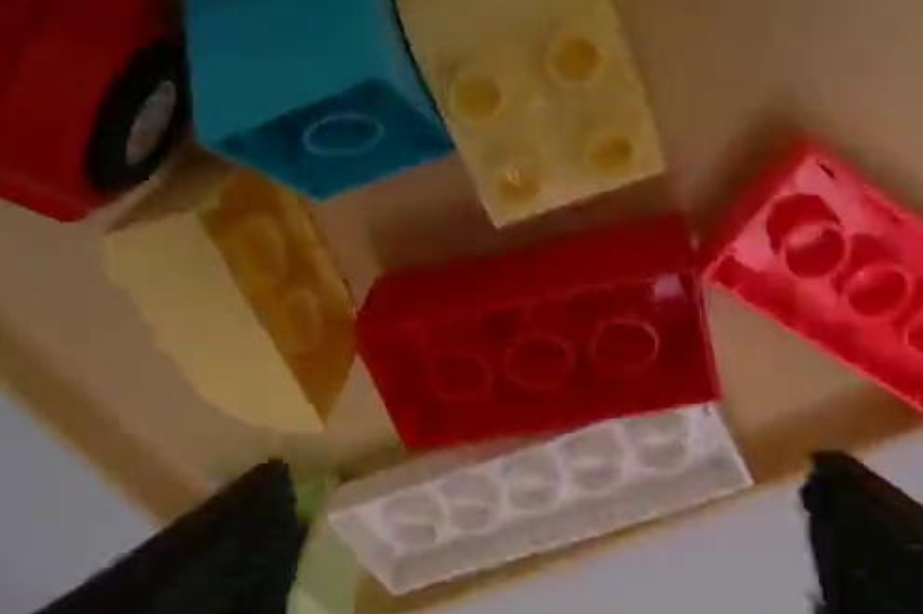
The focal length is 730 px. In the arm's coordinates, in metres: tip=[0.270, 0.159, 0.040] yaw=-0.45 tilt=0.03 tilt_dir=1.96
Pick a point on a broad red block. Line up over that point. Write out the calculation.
Broad red block: at (579, 328)
Spot straight below the gripper: (560, 322)
Offset right in the image ≈ 0.003 m
Offset up in the image ≈ -0.002 m
Image right, in the arm's axes = (cos(yaw), sin(yaw)) = (cos(-0.45), sin(-0.45)) = (0.900, -0.435)
Image up, in the arm's axes = (-sin(yaw), cos(yaw)) = (0.435, 0.900)
Move = offset right * image right + offset up * image up = 0.003 * (0.900, -0.435) + (-0.002) * (0.435, 0.900) = (0.002, -0.003) m
Goal = tip + move = (0.270, 0.159) + (0.002, -0.003) = (0.272, 0.156) m
Distance to move = sqrt(0.002^2 + (-0.003)^2) = 0.004 m
Lined up before the move (within 0.02 m)? 0.004 < 0.02, so yes
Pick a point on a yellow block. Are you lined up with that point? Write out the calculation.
Yellow block: at (220, 257)
Spot straight below the gripper: (560, 322)
Offset right in the image ≈ -0.056 m
Offset up in the image ≈ 0.019 m
Image right, in the arm's axes = (cos(yaw), sin(yaw)) = (cos(-0.45), sin(-0.45)) = (0.900, -0.435)
Image up, in the arm's axes = (-sin(yaw), cos(yaw)) = (0.435, 0.900)
Move = offset right * image right + offset up * image up = -0.056 * (0.900, -0.435) + 0.019 * (0.435, 0.900) = (-0.042, 0.041) m
Goal = tip + move = (0.270, 0.159) + (-0.042, 0.041) = (0.228, 0.200) m
Distance to move = sqrt((-0.042)^2 + 0.041^2) = 0.059 m
Lined up (within 0.02 m)? 0.059 >= 0.02, so no
